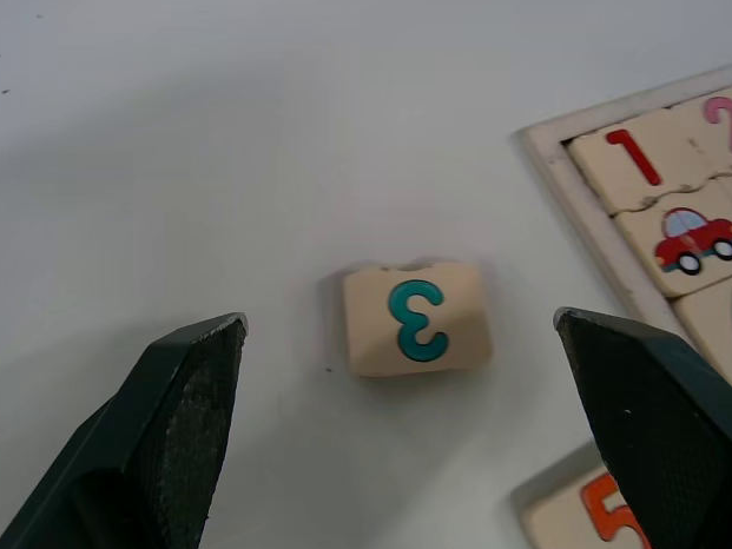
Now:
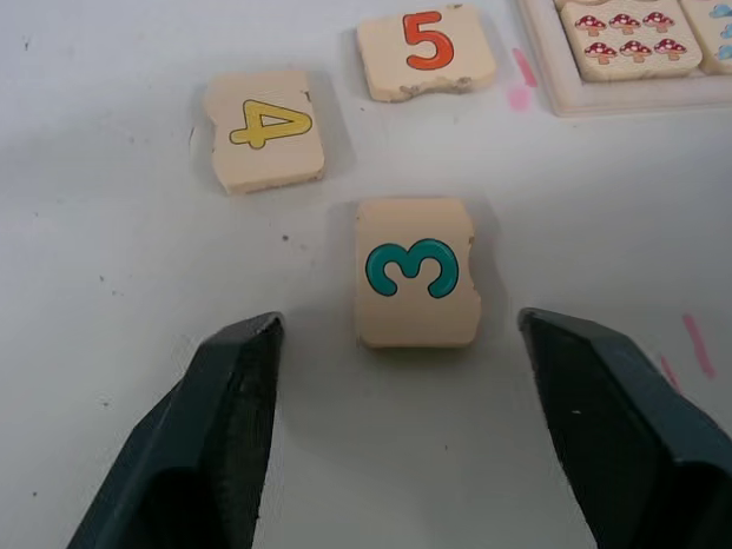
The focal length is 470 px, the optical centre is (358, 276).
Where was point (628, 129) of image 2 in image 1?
out of view
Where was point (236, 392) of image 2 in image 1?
on the gripper
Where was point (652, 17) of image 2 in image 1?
out of view
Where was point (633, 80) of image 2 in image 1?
out of view
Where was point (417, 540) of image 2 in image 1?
out of view
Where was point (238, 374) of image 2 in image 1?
on the gripper
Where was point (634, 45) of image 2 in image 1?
out of view
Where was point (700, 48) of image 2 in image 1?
out of view
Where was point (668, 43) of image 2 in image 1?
out of view
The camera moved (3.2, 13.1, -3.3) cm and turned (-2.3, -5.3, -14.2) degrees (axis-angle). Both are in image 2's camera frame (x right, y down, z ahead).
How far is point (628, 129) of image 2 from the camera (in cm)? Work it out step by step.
Match in image 1: out of view, so can't triangulate
Depth by eye ≈ 13.0 cm
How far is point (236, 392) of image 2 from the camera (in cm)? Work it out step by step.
Match in image 1: it moves with the camera, so can't triangulate
Depth by eye ≈ 6.5 cm
